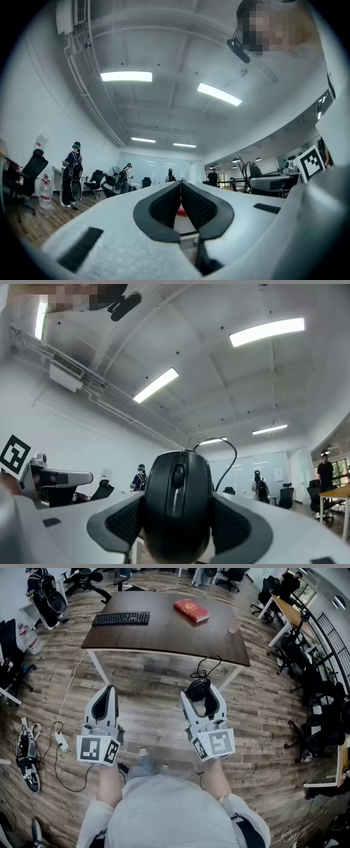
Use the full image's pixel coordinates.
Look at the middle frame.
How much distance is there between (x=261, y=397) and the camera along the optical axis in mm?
2918

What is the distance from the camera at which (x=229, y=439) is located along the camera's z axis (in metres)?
4.67

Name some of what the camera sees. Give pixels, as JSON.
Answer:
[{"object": "black wired mouse", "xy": [176, 502]}]

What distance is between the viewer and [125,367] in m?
2.53

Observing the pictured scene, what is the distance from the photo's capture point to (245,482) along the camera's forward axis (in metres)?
3.29

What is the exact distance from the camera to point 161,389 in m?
3.29

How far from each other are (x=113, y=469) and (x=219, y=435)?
15.316ft

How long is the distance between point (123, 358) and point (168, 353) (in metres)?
1.10

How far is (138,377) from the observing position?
2809 mm

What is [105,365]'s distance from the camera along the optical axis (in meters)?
2.39

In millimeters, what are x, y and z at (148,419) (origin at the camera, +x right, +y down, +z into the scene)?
(-1021, -185, 3974)

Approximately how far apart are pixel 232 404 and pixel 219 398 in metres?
0.69

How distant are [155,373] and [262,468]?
491.4cm

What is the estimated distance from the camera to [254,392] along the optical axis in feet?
9.34

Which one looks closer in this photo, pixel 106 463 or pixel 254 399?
pixel 106 463

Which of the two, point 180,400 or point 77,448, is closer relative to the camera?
point 77,448

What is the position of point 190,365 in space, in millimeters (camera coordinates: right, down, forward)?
(369, -1470, 2527)
